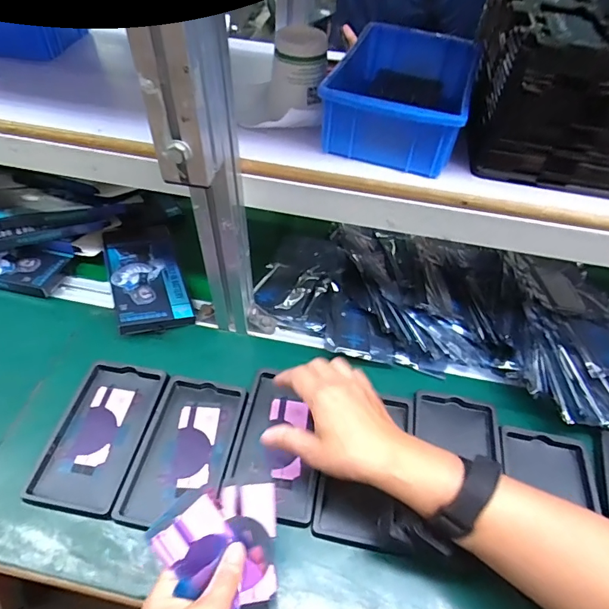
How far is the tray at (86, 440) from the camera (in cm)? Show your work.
Opposite edges: (127, 366), (62, 510)
Actual span ≈ 16.9 cm
Span in the image = √((127 - 62)² + (510 - 366)²) = 158 px
Focal length ≈ 430 px
Distance from the camera = focal length × actual span / span in the image = 430 × 16.9 / 158 = 46.0 cm
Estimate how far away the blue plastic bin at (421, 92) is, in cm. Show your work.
Opposite edges: (318, 86), (467, 116)
Actual span ≈ 15.9 cm
Span in the image = √((467 - 318)² + (116 - 86)²) = 152 px
Distance from the camera = focal length × actual span / span in the image = 430 × 15.9 / 152 = 45.0 cm
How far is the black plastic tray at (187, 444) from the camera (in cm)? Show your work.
Opposite edges: (209, 381), (144, 529)
Actual span ≈ 17.2 cm
Span in the image = √((209 - 144)² + (529 - 381)²) = 162 px
Distance from the camera = focal length × actual span / span in the image = 430 × 17.2 / 162 = 45.7 cm
